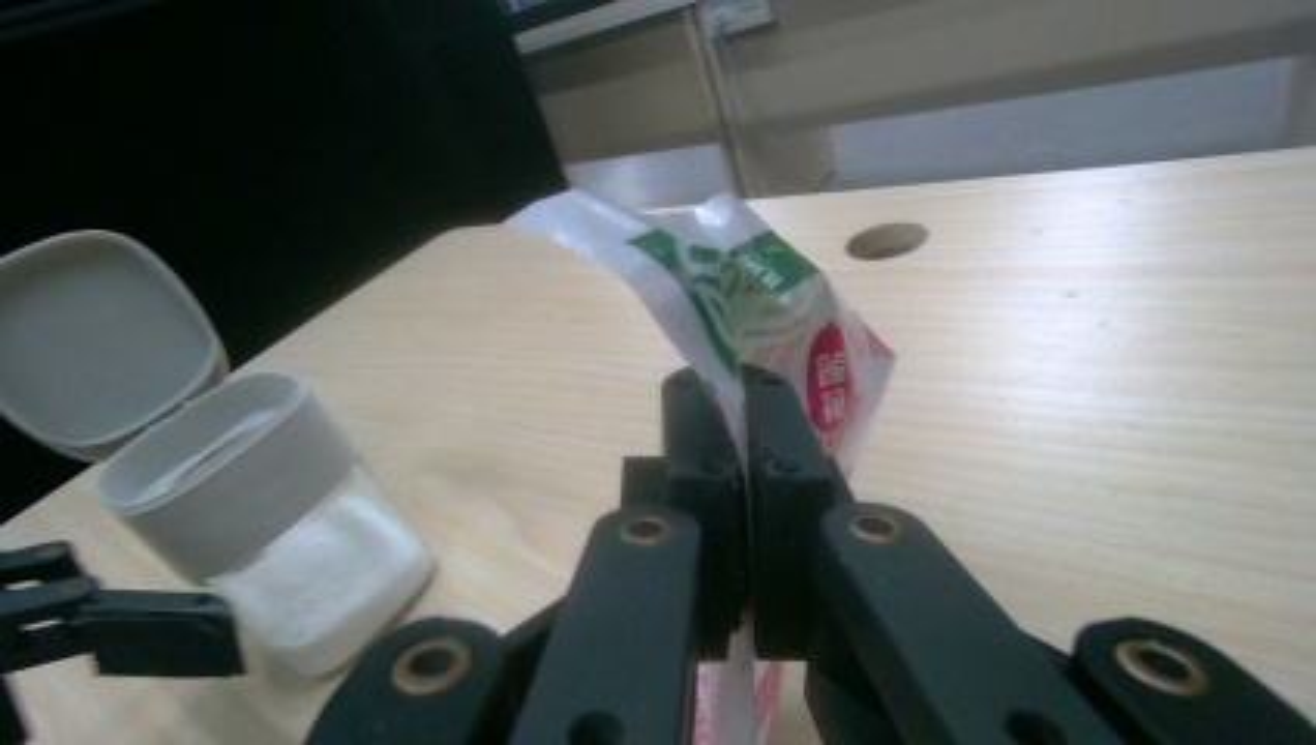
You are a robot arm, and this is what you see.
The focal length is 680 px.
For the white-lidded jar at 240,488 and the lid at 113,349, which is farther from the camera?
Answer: lid
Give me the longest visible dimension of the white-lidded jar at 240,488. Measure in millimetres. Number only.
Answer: 120
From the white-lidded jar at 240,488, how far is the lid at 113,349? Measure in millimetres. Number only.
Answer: 97
